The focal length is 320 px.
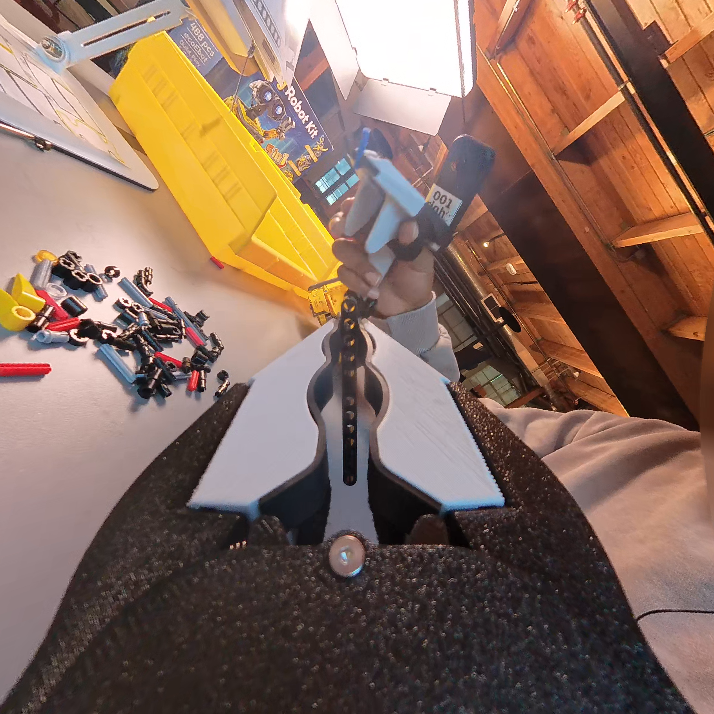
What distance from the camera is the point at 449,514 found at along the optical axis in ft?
0.207

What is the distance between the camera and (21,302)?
0.136 m

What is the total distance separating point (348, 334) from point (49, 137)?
0.280 m

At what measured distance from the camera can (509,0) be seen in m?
2.698

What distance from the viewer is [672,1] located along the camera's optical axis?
2034mm

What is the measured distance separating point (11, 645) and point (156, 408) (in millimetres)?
98

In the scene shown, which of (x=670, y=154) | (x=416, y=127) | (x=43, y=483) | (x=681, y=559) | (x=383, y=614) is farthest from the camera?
(x=670, y=154)

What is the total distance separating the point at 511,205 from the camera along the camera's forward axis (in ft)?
12.461

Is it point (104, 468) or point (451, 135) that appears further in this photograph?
point (451, 135)

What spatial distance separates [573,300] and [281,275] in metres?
4.440

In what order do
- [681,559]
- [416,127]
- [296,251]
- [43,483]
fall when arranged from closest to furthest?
[43,483] < [681,559] < [296,251] < [416,127]

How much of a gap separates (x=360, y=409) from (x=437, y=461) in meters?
0.394

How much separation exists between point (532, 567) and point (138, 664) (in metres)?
0.060

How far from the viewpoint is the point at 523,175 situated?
3.678m

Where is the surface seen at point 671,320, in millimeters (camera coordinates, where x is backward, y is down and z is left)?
(-3655, -433, -3629)

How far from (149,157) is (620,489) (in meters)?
0.627

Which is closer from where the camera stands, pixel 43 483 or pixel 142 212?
pixel 43 483

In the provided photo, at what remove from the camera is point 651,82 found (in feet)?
6.772

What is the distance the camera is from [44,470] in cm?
11.1

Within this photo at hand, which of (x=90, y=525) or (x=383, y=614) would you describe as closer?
(x=383, y=614)

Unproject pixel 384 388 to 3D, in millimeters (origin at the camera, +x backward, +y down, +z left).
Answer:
(-96, 9, -9)

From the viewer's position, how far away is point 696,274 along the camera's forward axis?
317.6cm

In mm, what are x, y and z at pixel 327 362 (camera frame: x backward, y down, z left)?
(-106, 1, 10)
